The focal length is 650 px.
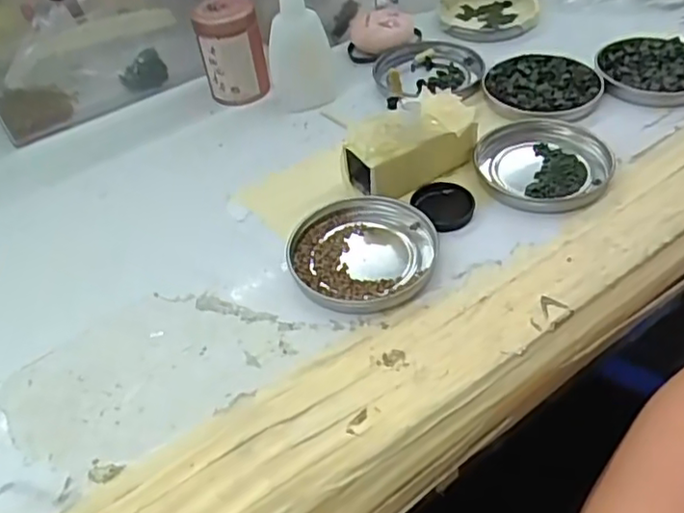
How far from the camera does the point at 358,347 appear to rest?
1.026 ft

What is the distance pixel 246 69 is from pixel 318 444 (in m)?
0.291

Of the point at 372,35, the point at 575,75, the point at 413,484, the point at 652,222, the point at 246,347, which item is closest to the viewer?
the point at 413,484

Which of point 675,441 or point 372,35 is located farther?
point 372,35

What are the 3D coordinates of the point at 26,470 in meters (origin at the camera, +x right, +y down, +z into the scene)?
(-0.136, 0.092, 0.284)

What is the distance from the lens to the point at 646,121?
1.385ft

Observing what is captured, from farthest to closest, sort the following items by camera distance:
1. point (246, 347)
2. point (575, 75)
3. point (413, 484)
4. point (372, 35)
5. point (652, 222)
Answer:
point (372, 35) > point (575, 75) > point (652, 222) > point (246, 347) > point (413, 484)

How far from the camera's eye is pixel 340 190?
1.288 ft

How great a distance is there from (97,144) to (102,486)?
259 millimetres

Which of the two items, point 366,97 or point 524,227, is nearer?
point 524,227

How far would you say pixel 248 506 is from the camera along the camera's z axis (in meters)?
0.254

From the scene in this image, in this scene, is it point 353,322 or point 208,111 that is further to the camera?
point 208,111

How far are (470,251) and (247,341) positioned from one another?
12.8 centimetres

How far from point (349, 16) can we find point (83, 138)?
230 mm

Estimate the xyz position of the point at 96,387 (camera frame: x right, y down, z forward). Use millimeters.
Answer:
(-116, 62, 312)

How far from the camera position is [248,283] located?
35.0 centimetres

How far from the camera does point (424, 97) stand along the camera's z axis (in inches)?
15.75

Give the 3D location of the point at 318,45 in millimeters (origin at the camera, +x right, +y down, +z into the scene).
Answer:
(-16, -146, 451)

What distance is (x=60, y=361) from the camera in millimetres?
325

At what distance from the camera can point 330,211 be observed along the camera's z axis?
0.376 m

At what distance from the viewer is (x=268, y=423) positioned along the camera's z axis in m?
0.281

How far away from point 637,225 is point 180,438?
0.258 metres

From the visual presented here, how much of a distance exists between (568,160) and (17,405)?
330 mm
